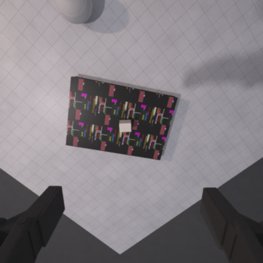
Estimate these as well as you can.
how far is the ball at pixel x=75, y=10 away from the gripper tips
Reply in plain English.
The gap is 334 millimeters.

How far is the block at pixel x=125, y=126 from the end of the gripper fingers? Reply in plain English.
About 258 millimeters straight-line.

